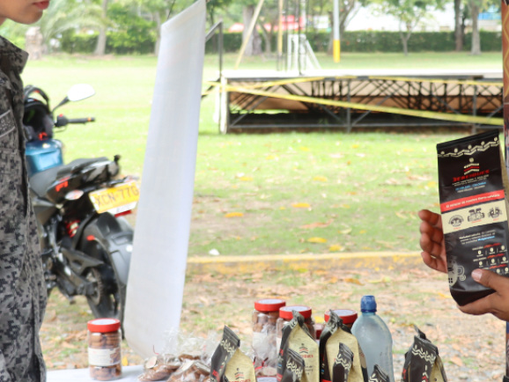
Which one's further back, the motorcycle located at 79,209 or the black and gold coffee package located at 477,214?
(1) the black and gold coffee package
(2) the motorcycle
Answer: (2) the motorcycle
Along the viewing direction, how far away is the point at 77,194?
(1) 10.14 metres
(2) 1.10 metres
(3) 2.31 metres
(4) 4.84 metres
Answer: (4) 4.84 metres
How far is the point at 90,276 from me, looking through this camera?
(1) 2.45 metres
(2) 4.74 metres
(3) 9.14 metres
(4) 1.27 metres
Answer: (2) 4.74 metres
Give the depth of the point at 42,152 relative to the camera.
(1) 37.07 metres
(2) 19.21 metres
(3) 9.96 metres
(4) 5.16 metres
Answer: (4) 5.16 metres
What distance separates the point at 114,216 from the camera?
(1) 9.21 metres
(2) 4.72 metres
Answer: (2) 4.72 metres
Based on this photo, what's the distance between the motorcycle located at 79,209 and the black and gold coffee package located at 477,214?
(1) 9.65 metres
(2) 5.75 metres
(3) 2.04 metres
(4) 3.43 metres
Answer: (4) 3.43 metres
